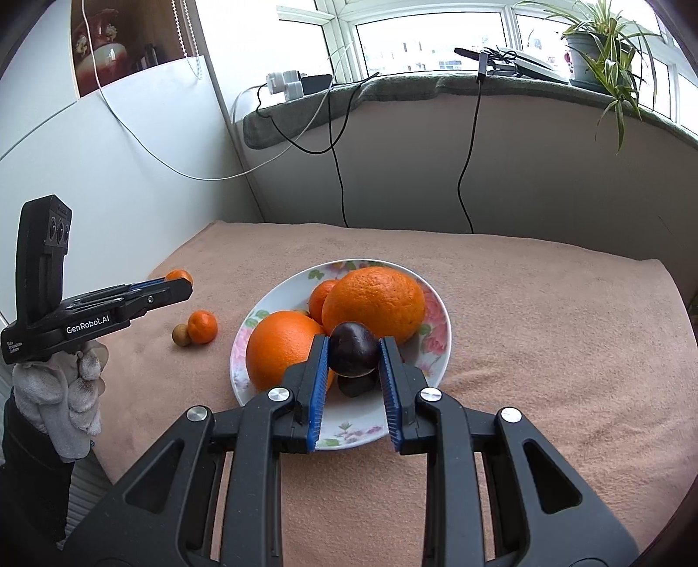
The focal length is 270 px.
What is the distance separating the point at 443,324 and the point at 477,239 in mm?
160

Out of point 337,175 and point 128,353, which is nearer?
point 128,353

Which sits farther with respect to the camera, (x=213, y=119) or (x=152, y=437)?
(x=213, y=119)

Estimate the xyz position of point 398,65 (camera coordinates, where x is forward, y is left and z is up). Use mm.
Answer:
(917, -212, 943)

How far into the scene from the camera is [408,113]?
356 millimetres

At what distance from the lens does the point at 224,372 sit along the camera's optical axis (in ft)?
0.748

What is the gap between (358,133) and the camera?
41.0 centimetres

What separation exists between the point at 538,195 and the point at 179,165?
66.3 cm

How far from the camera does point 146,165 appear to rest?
14.30 inches

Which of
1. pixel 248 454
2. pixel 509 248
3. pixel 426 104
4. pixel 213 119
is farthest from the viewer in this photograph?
pixel 213 119

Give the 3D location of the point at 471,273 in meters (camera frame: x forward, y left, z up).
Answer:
(0.258, -0.124, 0.002)

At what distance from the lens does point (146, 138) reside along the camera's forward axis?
1.133ft

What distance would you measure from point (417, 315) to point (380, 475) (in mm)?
112

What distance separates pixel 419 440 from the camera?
6.3cm

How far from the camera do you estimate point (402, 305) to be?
0.168m

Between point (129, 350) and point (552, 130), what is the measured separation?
69.3 cm

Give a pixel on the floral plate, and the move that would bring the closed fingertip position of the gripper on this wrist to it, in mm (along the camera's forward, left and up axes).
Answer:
(345,432), offset (18, 5, -62)

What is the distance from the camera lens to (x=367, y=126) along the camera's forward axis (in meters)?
0.395
